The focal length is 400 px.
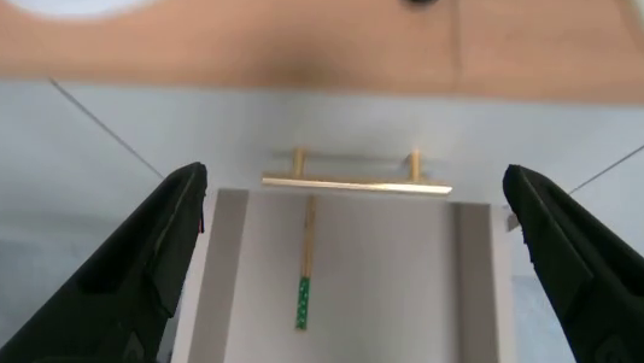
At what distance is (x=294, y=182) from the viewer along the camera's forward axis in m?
0.329

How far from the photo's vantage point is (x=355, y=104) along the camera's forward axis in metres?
0.267

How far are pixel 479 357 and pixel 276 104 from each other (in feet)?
1.292

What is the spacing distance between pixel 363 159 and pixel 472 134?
9.4cm

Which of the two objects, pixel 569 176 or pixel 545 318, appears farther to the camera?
pixel 545 318

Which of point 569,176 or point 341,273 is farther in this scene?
point 341,273

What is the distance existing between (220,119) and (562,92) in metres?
0.224

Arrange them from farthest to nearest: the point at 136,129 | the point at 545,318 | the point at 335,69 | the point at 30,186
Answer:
the point at 545,318 > the point at 30,186 > the point at 136,129 > the point at 335,69

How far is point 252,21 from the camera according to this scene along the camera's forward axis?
0.226 metres

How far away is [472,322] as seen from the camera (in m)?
0.498

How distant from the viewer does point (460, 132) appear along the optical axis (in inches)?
11.74

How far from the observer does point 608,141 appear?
0.996 ft

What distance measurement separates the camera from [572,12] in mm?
223

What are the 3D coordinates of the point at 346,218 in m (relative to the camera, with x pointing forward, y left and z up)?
(0.603, -0.038, -0.057)

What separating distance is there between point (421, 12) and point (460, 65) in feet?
0.138

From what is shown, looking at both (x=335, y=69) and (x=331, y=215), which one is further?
(x=331, y=215)

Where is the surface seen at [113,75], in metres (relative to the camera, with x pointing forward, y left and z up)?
(0.222, 0.116, 0.059)

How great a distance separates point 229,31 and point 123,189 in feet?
1.040

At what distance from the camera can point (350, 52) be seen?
0.215 metres

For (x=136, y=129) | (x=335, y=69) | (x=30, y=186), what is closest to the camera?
(x=335, y=69)

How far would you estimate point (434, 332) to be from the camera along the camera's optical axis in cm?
53.5

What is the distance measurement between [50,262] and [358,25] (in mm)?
1104

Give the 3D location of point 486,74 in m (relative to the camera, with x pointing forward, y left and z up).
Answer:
(0.210, -0.088, 0.058)
